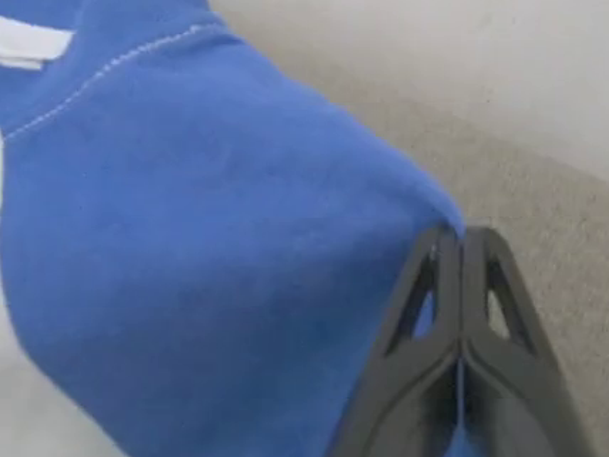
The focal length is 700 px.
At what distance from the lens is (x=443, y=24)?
442mm

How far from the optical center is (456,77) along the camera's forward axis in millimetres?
465

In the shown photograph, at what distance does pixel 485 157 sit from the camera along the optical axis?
0.355 metres

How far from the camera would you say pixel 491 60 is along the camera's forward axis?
439mm

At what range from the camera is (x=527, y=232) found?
320 mm

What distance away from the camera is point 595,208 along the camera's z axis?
0.334 metres
